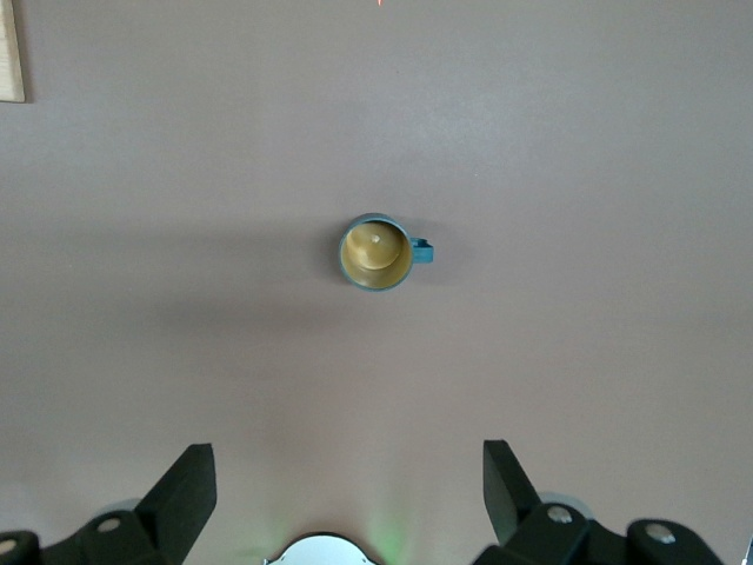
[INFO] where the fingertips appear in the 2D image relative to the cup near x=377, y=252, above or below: below
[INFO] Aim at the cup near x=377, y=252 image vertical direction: up
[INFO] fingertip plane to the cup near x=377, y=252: 42.0 cm
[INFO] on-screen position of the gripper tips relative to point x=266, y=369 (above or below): below
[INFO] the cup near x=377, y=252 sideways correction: 1.2 cm to the right
